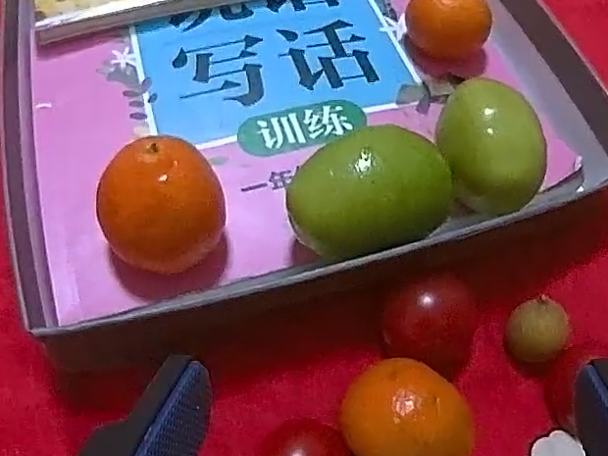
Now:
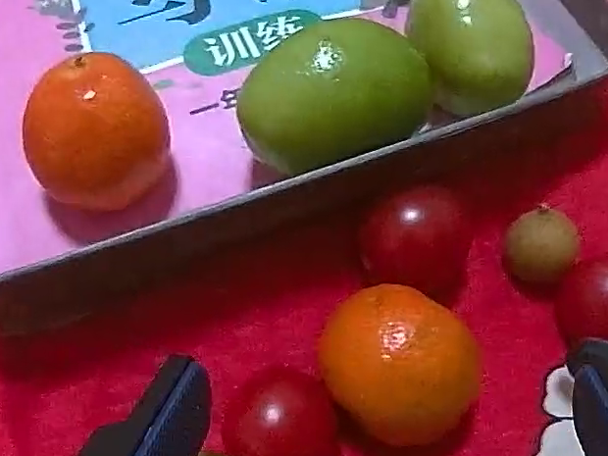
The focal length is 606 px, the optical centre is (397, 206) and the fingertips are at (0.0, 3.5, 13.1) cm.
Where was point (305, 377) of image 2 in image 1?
[327, 429]
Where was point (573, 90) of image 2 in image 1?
[577, 198]
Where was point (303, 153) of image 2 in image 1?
[340, 244]
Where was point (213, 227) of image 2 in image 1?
[258, 298]
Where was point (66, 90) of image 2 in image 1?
[142, 172]
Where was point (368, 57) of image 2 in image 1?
[400, 165]
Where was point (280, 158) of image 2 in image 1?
[320, 244]
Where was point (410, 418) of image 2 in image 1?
out of view
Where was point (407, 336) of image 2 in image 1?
[415, 404]
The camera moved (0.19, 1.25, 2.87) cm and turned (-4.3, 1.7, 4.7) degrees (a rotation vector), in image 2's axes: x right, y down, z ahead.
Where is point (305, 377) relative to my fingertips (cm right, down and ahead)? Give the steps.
Match in image 1: (327, 429)
Lens distortion: large, but it mostly cancels out here
With the camera's turn undone = (327, 429) rotated by (4.3, -1.7, -4.7) degrees = (327, 385)
Parallax in x = 327 − 305 = 22 px
Pixels from centre = 327 − 397 = -70 px
Depth = (focal length × move right − pixels from centre × move ahead) / parallax = (606 × 0.19 − (-70) × 2.87) / 22 = (115.14 − (-200.9)) / 22 = 316.04 / 22 = 14.4 cm
Right of the camera ≈ -2.3 cm
Down from the camera ≈ 4.2 cm
From the fingertips = (right, down, depth) − fingertips = (-2.3, 4.2, 14.4) − (0.0, 3.5, 13.1) = (-2.3, 0.7, 1.3) cm
Between the fingers? maybe
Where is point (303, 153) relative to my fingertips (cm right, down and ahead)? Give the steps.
Match in image 1: (340, 244)
Lens distortion: small
With the camera's turn undone = (340, 244) rotated by (4.3, -1.7, -4.7) degrees = (323, 204)
Parallax in y = 204 − 153 = 51 px
Pixels from centre = 204 − 206 = -2 px
Depth = (focal length × move down − pixels from centre × move ahead) / parallax = (606 × 1.25 − (-2) × 2.87) / 51 = (757.5 − (-5.74)) / 51 = 763.24 / 51 = 15.0 cm
Right of the camera = (x − centre x) × depth / focal length = (303 − 397) × 15.0 / 606 = -2.3 cm
Down from the camera = (y − centre y) × depth / focal length = (153 − 206) × 15.0 / 606 = -1.3 cm
From the fingertips = (right, down, depth) − fingertips = (-2.3, -1.3, 15.0) − (0.0, 3.5, 13.1) = (-2.3, -4.8, 1.9) cm
Between the fingers? no
